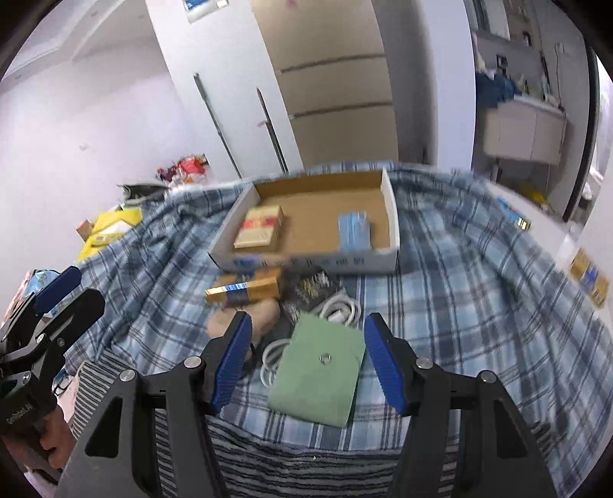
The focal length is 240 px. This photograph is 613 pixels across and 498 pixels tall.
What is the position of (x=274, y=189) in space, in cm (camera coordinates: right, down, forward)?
(-5.7, -12.0, 41.6)

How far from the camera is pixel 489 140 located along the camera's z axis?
0.932 metres

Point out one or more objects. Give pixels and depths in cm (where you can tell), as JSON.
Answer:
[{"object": "green felt pouch", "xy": [317, 375], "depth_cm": 18.1}, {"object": "cardboard tray", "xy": [392, 215], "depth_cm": 28.4}, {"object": "coiled white cable", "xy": [338, 310]}, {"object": "blue pack", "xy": [354, 230], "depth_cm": 27.9}, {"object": "tan-and-red packet", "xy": [260, 227], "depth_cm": 33.6}]

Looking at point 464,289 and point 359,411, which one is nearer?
point 359,411

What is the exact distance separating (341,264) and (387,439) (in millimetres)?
188

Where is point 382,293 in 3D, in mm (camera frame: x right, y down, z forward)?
(84, 41, 246)

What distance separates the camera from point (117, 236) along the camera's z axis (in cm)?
43.4

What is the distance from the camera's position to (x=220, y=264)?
12.21 inches

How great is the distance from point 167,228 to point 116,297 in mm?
176

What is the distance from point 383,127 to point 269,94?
0.825 m

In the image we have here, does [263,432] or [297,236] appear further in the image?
[297,236]

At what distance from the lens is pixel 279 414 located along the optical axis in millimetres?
179

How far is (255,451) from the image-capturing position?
145 mm

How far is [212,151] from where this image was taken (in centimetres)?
170.8

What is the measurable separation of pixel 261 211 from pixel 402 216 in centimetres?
21.5

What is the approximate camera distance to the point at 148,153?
2.321 m

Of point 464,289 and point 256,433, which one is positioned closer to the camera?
point 256,433

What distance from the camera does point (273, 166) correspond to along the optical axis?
1.768 metres
